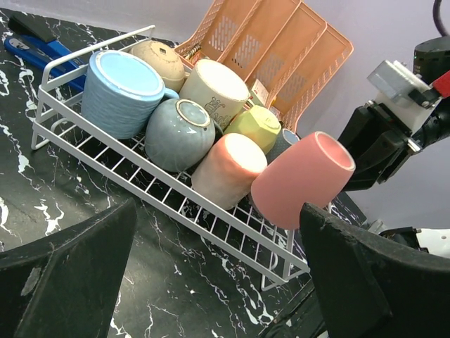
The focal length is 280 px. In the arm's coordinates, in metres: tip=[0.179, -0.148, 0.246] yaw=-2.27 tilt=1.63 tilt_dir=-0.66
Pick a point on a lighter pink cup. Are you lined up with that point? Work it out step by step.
Lighter pink cup: at (313, 170)
Where the gripper would land if lowered vertically: (100, 318)
Gap right in the image ~ 0.126 m
Gap up in the image ~ 0.110 m
Image right, in the arm's axes = (cos(yaw), sin(yaw)) = (cos(-2.27), sin(-2.27)) = (-0.644, -0.765)
Image up, in the arm's axes = (-sin(yaw), cos(yaw)) = (0.765, -0.644)
Move = gap right * image right + gap up * image up = 0.126 * (-0.644, -0.765) + 0.110 * (0.765, -0.644) = (0.003, -0.167) m
New position = tip + move = (0.179, -0.148) + (0.003, -0.167) = (0.182, -0.315) m
Distance to move = sqrt(0.003**2 + (-0.167)**2) = 0.167 m
Lined up (within 0.02 m)? 0.167 >= 0.02, so no
